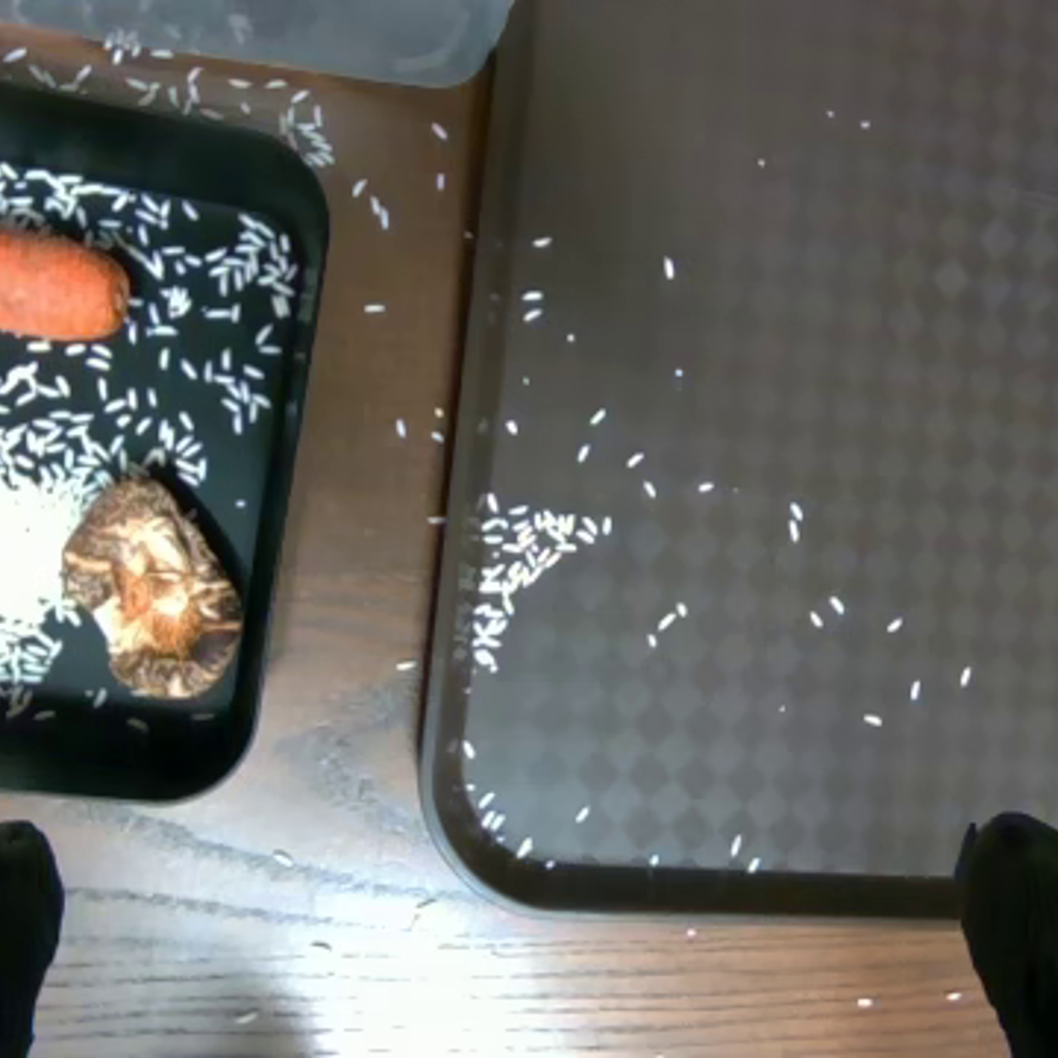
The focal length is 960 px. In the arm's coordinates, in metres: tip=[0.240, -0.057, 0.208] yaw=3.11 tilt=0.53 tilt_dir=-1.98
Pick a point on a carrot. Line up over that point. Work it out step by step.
Carrot: pixel (13, 280)
Spot straight below the gripper: (365, 653)
Gap right in the picture ≈ -0.099 m
Gap up in the picture ≈ 0.106 m
Picture right, in the arm's axes = (cos(yaw), sin(yaw)) = (cos(3.11), sin(3.11)) = (-1.000, 0.032)
Picture up, in the arm's axes = (-sin(yaw), cos(yaw)) = (-0.032, -1.000)
Move = gap right × picture right + gap up × picture up = -0.099 × (-1.000, 0.032) + 0.106 × (-0.032, -1.000) = (0.096, -0.109) m
Target = tip + move = (0.240, -0.057) + (0.096, -0.109) = (0.336, -0.166) m
Length of the move = √(0.096² + (-0.109)²) = 0.145 m
Lined up before the move (within 0.02 m)? 0.145 ≥ 0.02, so no
